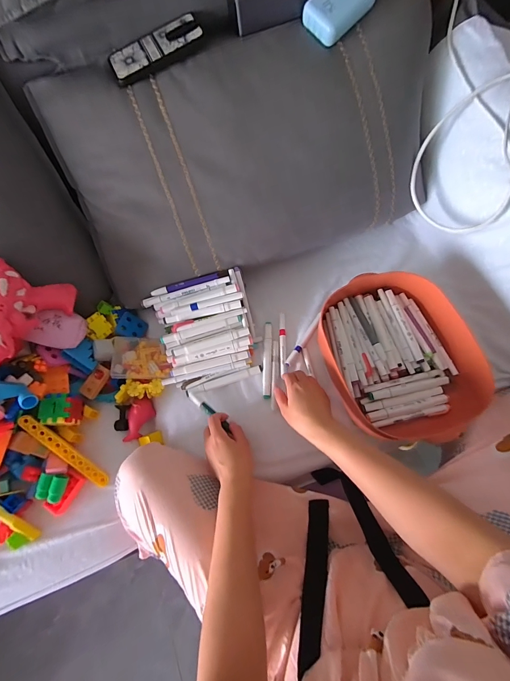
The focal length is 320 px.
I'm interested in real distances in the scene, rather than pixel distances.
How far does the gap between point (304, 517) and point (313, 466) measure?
89 mm

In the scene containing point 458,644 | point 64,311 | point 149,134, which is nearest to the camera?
point 458,644

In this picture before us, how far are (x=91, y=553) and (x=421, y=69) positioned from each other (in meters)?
1.011

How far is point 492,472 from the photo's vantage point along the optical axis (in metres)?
0.479

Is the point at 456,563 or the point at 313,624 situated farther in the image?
the point at 313,624

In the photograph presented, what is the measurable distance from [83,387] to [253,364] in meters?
0.312

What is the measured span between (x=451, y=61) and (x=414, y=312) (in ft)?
1.498

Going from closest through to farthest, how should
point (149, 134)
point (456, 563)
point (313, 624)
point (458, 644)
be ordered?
point (458, 644), point (456, 563), point (313, 624), point (149, 134)

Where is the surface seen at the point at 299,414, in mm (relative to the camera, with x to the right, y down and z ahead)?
(67, 112, 487)

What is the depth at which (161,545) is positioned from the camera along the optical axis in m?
0.468

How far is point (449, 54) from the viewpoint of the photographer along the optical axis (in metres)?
0.580

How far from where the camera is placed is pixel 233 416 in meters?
0.607

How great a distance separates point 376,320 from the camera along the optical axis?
1.913 feet

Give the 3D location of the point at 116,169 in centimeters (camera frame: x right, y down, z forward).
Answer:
(-23.1, -28.4, 53.2)

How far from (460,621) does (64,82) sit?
0.870 metres

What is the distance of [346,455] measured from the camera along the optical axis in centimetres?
43.0

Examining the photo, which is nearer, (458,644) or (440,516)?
(458,644)

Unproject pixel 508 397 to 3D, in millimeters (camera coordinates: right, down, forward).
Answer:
(432, 97, 547)

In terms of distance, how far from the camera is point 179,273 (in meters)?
0.589

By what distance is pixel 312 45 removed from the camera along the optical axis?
1.721 feet

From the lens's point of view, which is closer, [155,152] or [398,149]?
[155,152]

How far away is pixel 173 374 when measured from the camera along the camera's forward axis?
1.944 ft

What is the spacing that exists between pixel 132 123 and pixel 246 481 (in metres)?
0.595
